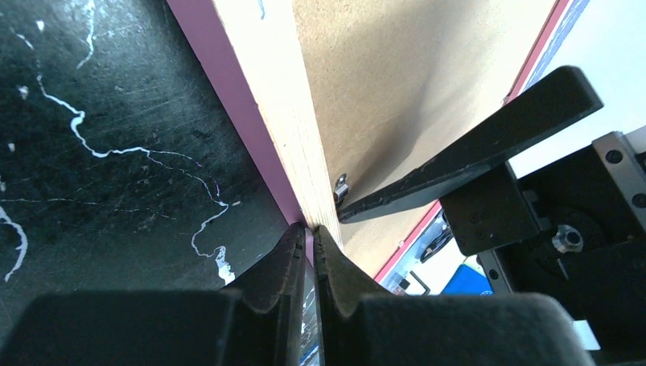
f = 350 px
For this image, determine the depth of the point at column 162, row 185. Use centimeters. 9.3
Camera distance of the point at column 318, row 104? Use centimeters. 11.2
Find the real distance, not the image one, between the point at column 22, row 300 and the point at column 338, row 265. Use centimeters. 7.7
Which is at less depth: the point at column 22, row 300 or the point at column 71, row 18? point at column 71, row 18
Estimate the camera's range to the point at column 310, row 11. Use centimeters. 8.7
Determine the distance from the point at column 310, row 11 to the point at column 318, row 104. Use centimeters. 3.1
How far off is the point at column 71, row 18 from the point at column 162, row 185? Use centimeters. 4.6
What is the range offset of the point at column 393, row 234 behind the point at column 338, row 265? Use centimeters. 26.0
